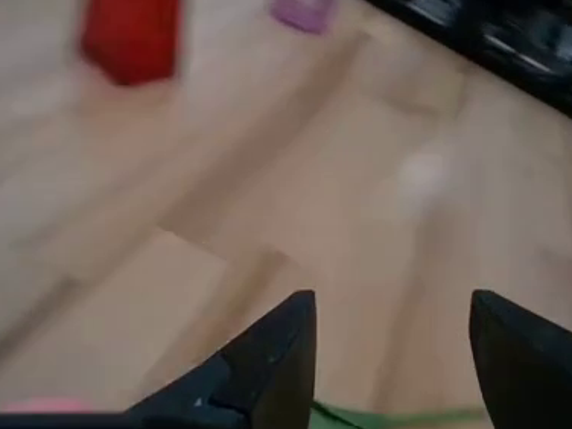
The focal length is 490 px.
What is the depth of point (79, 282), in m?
0.22
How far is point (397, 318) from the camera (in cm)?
28.3
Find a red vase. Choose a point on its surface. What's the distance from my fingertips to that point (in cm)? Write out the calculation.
Where the fingertips would meet: at (397, 315), depth ≈ 11.0 cm
Red vase: at (130, 34), depth ≈ 30.9 cm
Ahead = object depth − fingertip depth = 30.9 − 11.0 = 19.9 cm
Right of the fingertips ≈ -15.0 cm
Down from the fingertips ≈ -14.2 cm
Straight-line distance = √(ahead² + right² + down²) = √(19.9² + (-15.0)² + (-14.2)²) = 28.7 cm
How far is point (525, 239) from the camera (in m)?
0.40
